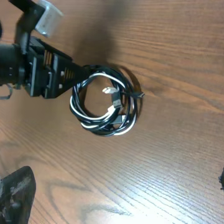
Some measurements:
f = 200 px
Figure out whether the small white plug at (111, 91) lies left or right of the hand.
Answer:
left
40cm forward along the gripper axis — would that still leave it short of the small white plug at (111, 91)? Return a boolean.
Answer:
false
